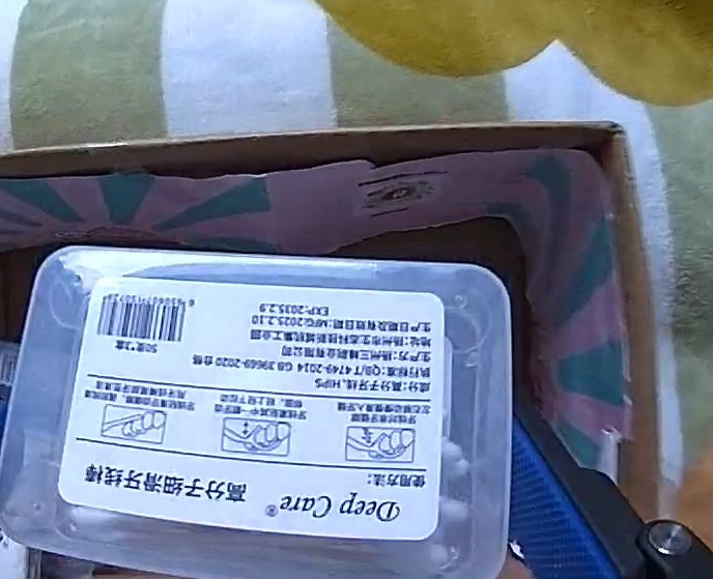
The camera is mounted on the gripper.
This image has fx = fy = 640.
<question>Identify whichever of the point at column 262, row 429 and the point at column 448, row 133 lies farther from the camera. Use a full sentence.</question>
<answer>Given the point at column 262, row 429 and the point at column 448, row 133, the farther one from the lens is the point at column 448, row 133.</answer>
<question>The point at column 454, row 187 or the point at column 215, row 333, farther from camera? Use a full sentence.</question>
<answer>As for the point at column 454, row 187 and the point at column 215, row 333, the farther away is the point at column 454, row 187.</answer>
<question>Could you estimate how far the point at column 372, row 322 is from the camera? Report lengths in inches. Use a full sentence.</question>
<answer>The point at column 372, row 322 has a depth from the camera of 4.1 inches.</answer>
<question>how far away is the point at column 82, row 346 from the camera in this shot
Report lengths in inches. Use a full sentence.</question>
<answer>Along the camera's viewing axis, the point at column 82, row 346 is 4.0 inches out.</answer>
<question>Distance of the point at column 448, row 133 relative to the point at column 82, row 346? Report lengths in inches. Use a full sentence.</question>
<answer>From the point at column 82, row 346 to the point at column 448, row 133 it is 4.2 inches.</answer>
